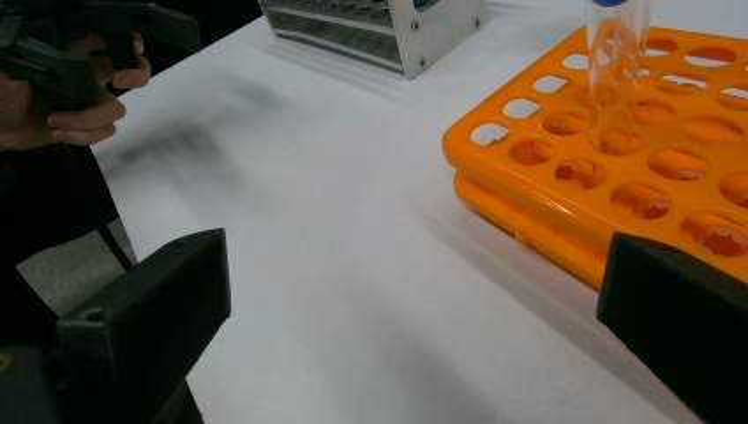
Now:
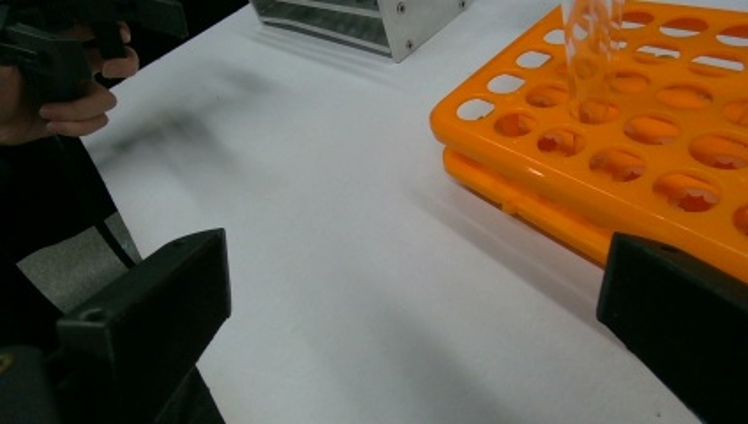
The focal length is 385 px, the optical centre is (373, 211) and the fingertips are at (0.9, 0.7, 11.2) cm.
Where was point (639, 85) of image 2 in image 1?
[663, 116]
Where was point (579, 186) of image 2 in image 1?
[596, 219]
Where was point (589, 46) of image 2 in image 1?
[612, 72]
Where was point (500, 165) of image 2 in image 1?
[512, 192]
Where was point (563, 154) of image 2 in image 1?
[582, 186]
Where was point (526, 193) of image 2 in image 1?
[540, 223]
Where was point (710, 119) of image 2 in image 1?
[741, 155]
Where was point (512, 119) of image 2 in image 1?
[528, 146]
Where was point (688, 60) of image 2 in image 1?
[716, 92]
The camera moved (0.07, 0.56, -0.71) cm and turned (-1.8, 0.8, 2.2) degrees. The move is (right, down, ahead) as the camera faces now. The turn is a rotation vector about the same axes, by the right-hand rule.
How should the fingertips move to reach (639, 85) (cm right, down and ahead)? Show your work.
In image 1: (663, 116)
Lens distortion: small
With the camera's turn undone = (663, 116) rotated by (1.8, -0.8, -2.2) degrees = (653, 93)
Parallax in x = 653 - 639 = 14 px
Pixels from centre = 653 - 373 = 280 px
Depth = (focal length * move right - pixels from centre * move ahead) / parallax = (385 * 0.07 - 280 * (-0.71)) / 14 = (26.95 - (-198.8)) / 14 = 225.75 / 14 = 16.1 cm
Right of the camera = (x - centre x) * depth / focal length = (639 - 373) * 16.1 / 385 = 11.1 cm
Down from the camera = (y - centre y) * depth / focal length = (85 - 211) * 16.1 / 385 = -5.3 cm
Offset = (right, down, depth) - fingertips = (11.1, -5.3, 16.1) - (0.9, 0.7, 11.2) = (10.2, -6.0, 4.9) cm
Is that point where the fingertips would close? no
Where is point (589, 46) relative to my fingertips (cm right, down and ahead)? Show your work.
In image 1: (612, 72)
Lens distortion: small
With the camera's turn undone = (612, 72) rotated by (1.8, -0.8, -2.2) degrees = (602, 50)
Parallax in x = 602 - 589 = 13 px
Pixels from centre = 602 - 373 = 229 px
Depth = (focal length * move right - pixels from centre * move ahead) / parallax = (385 * 0.07 - 229 * (-0.71)) / 13 = (26.95 - (-162.59)) / 13 = 189.54 / 13 = 14.6 cm
Right of the camera = (x - centre x) * depth / focal length = (589 - 373) * 14.6 / 385 = 8.2 cm
Down from the camera = (y - centre y) * depth / focal length = (46 - 211) * 14.6 / 385 = -6.3 cm
Offset = (right, down, depth) - fingertips = (8.2, -6.3, 14.6) - (0.9, 0.7, 11.2) = (7.3, -7.0, 3.4) cm
Is that point where the fingertips would close? no
